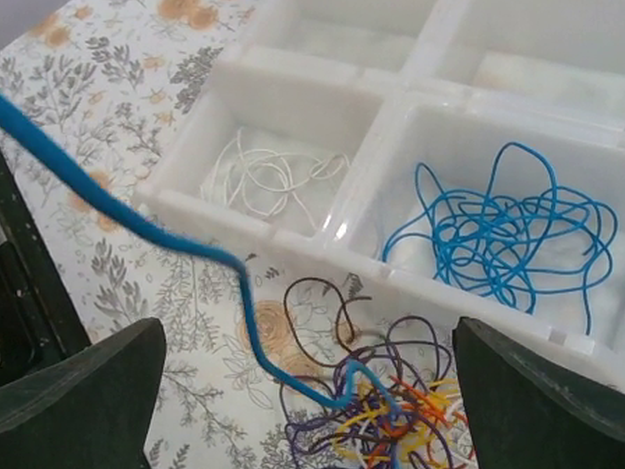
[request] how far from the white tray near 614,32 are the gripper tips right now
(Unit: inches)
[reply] 13.2 inches
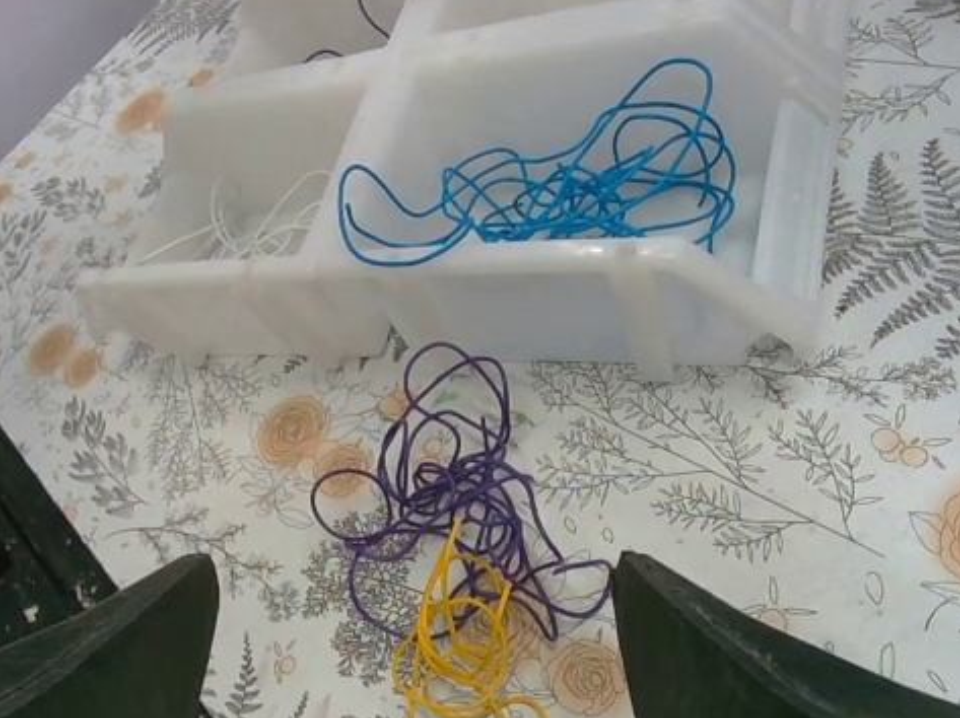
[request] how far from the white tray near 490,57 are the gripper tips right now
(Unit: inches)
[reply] 10.6 inches
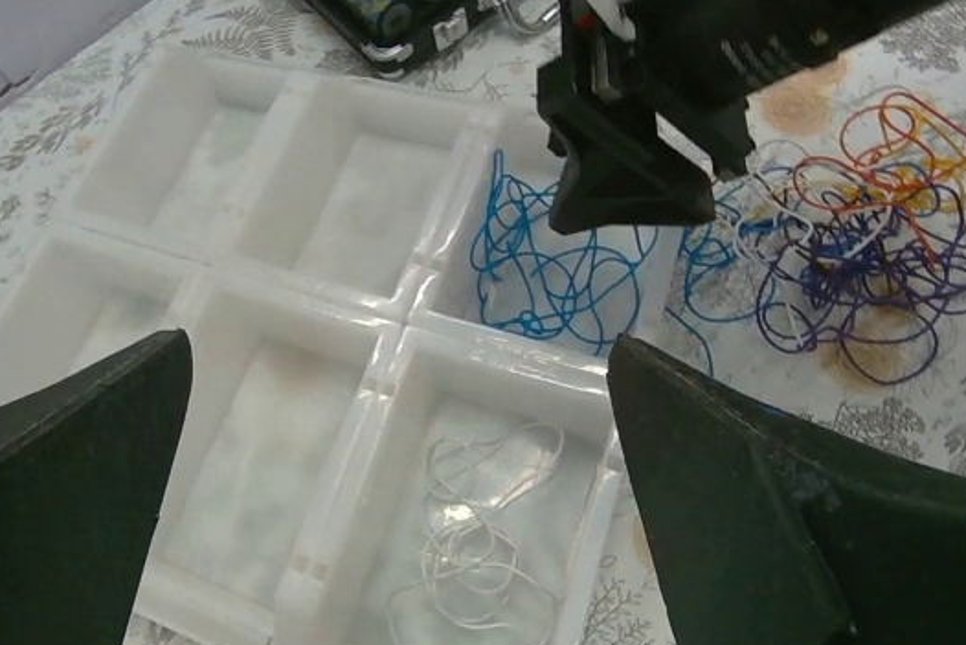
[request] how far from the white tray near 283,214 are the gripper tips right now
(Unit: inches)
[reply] 12.4 inches
